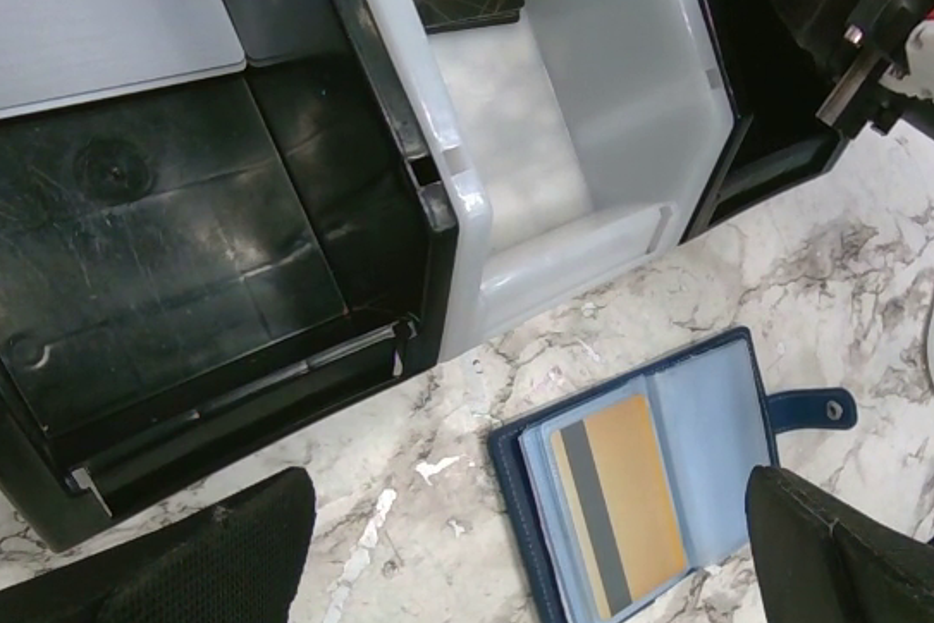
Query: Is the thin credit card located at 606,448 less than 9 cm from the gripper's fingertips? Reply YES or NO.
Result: NO
